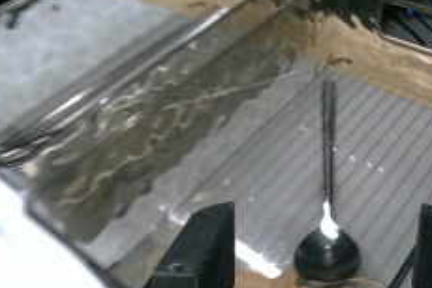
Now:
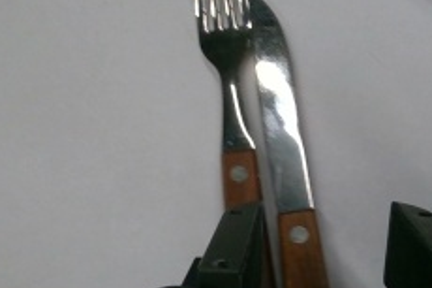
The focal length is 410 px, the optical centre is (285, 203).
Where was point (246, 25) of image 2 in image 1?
out of view
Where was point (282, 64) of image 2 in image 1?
out of view
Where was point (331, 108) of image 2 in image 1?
out of view
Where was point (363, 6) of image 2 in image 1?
out of view
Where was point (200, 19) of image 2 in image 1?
out of view
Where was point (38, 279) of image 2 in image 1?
out of view
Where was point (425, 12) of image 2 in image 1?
out of view
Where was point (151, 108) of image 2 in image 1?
out of view
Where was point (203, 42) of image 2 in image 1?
out of view
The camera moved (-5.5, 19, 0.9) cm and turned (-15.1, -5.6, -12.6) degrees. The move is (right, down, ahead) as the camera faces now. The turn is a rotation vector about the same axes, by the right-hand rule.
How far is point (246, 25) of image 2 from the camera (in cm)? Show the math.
In image 1: out of view, so can't triangulate
Depth ≈ 17.6 cm
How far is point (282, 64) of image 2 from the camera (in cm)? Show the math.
In image 1: out of view, so can't triangulate
Depth ≈ 16.7 cm
